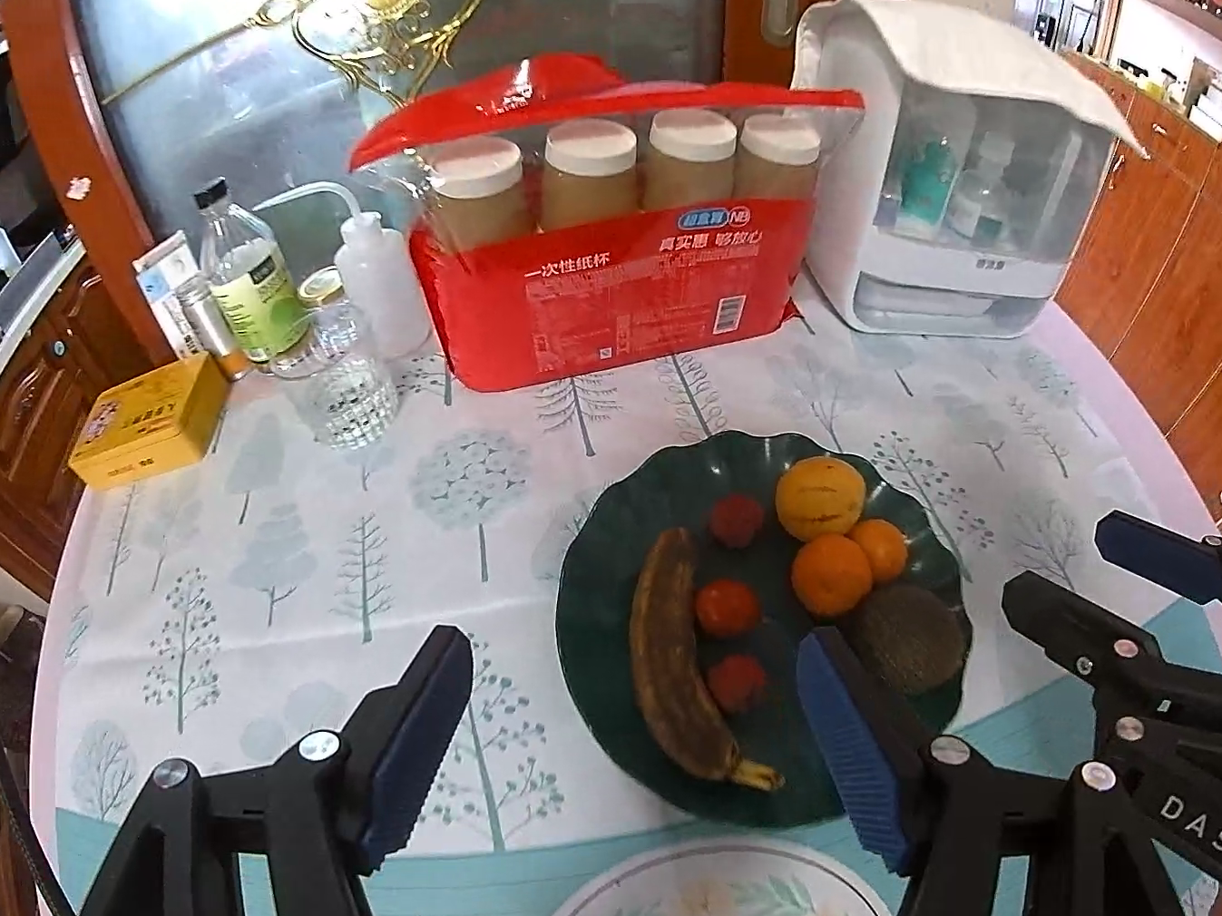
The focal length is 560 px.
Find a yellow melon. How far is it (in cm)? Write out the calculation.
Pixel: (820, 498)
Edge pixels: (812, 457), (829, 535)
Span in the image = √((829 - 812)² + (535 - 457)²) = 80 px
Real span ≈ 4.6 cm
Distance = focal length × real span / span in the image = 560 × 4.6 / 80 = 32.2 cm
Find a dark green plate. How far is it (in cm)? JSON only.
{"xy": [587, 567], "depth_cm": 30.8}
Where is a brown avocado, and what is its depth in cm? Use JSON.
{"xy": [908, 636], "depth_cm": 24.6}
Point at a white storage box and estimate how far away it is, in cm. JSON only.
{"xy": [948, 179], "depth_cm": 36.3}
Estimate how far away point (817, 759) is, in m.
0.255
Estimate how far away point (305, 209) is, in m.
0.379
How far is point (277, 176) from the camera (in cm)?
38.7
